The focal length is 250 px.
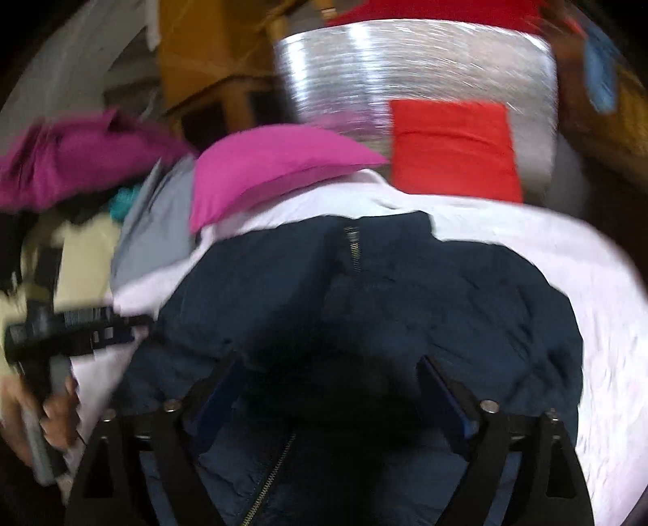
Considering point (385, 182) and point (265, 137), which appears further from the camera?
point (385, 182)

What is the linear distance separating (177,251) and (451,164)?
72.9 centimetres

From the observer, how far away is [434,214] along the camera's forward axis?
454 mm

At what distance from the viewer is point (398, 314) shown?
0.786 ft

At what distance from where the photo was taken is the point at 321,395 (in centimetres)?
18.8

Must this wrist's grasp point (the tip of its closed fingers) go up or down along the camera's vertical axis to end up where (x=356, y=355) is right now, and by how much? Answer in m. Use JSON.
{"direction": "down", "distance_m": 0.026}

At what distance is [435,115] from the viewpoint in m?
0.58

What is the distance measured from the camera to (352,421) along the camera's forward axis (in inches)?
6.61

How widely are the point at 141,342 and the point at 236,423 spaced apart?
19.1 centimetres

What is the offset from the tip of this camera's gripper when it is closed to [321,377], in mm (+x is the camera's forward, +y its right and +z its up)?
(70, -7, -42)

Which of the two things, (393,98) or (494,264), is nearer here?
(494,264)

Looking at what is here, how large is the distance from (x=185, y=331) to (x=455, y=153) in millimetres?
733

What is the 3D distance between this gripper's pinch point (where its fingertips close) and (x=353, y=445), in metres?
0.09

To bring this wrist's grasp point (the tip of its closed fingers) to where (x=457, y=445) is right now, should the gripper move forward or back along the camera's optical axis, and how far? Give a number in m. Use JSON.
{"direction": "back", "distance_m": 0.066}

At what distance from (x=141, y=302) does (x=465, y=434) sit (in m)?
0.53

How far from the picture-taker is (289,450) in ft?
0.52

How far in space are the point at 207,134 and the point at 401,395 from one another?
1.00m

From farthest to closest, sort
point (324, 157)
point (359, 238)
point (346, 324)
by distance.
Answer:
1. point (324, 157)
2. point (359, 238)
3. point (346, 324)

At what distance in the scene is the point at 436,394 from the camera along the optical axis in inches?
3.39

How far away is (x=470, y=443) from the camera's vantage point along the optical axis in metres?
0.06

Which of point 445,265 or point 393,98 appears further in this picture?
point 393,98

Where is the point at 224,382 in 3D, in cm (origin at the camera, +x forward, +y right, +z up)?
(8.7, -4.1, -3.9)

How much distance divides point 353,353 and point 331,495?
12.4cm

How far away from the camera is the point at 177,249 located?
50.1cm

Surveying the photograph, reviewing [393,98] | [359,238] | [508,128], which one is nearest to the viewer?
[359,238]

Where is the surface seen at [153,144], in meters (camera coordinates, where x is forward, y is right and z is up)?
(0.537, -0.540, 0.431)

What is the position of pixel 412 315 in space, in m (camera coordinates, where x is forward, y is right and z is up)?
(0.235, 0.082, -0.031)
